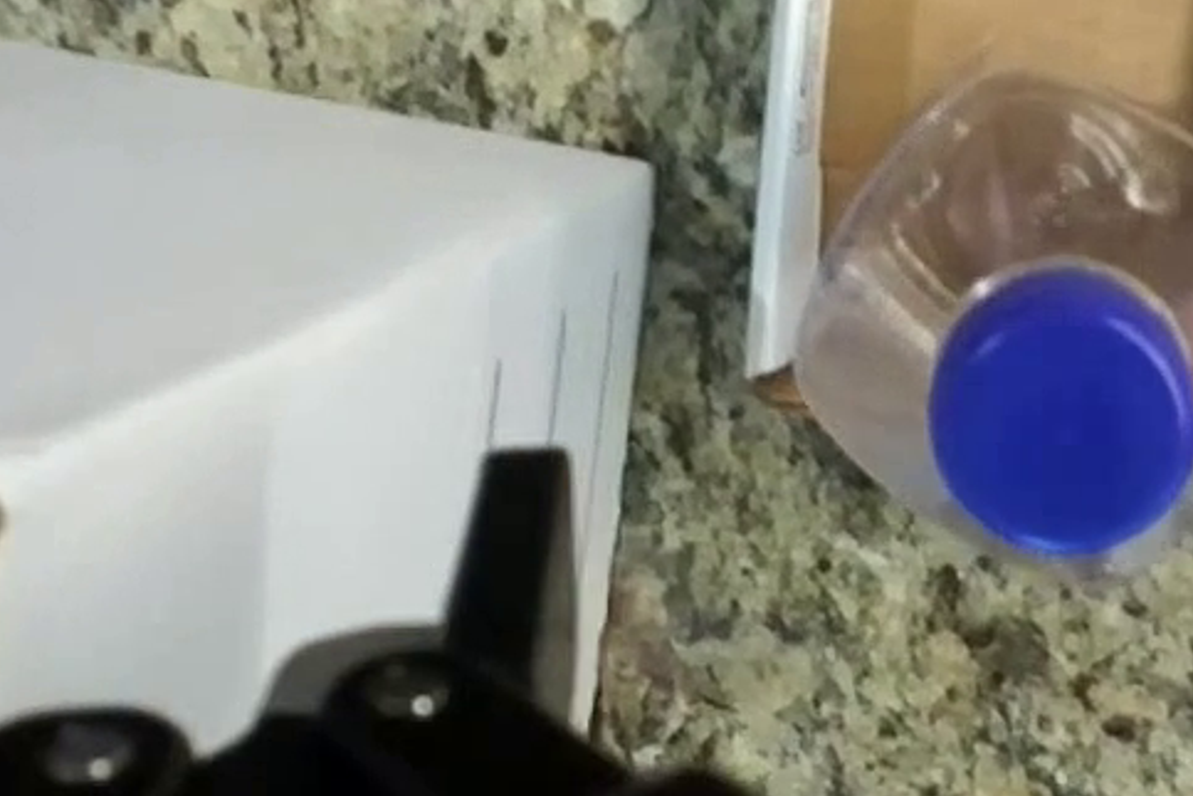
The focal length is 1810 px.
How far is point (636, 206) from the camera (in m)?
0.366
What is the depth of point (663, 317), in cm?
39.5
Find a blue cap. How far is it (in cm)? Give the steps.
Location: (1060, 411)
Endpoints: (1017, 278), (1108, 550)
Size in the image = sqrt((1108 - 1017)**2 + (550 - 278)**2) = 287 px
Physical size ~ 3.2 cm
Distance = focal length * physical size / size in the image = 1810 * 3.2 / 287 = 20.2 cm
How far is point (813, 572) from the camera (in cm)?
40.3
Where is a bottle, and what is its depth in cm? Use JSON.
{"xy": [1060, 312], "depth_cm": 20.0}
